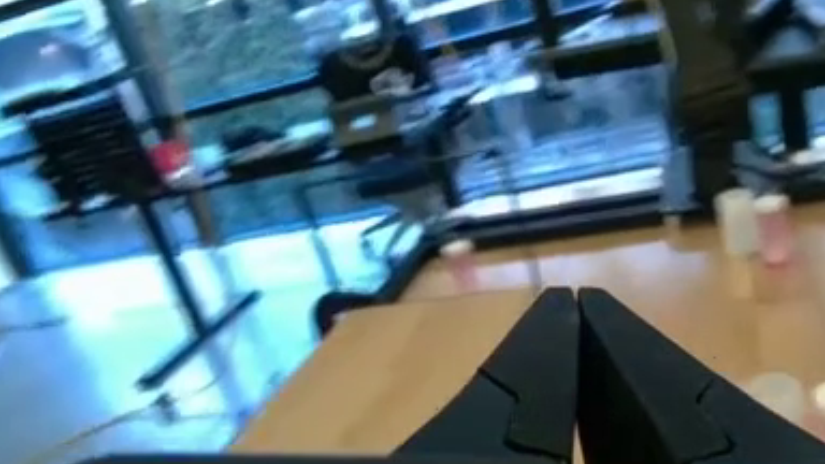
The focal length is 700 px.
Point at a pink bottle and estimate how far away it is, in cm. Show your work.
Location: (772, 205)
Edge pixels: (770, 196), (779, 264)
Size in the image = √((779 − 770)² + (264 − 196)²) = 69 px
Real size ≈ 6.6 cm
Depth = focal length × real size / size in the image = 700 × 6.6 / 69 = 67.0 cm
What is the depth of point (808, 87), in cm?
104.8
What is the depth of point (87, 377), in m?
2.896
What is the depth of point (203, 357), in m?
2.823
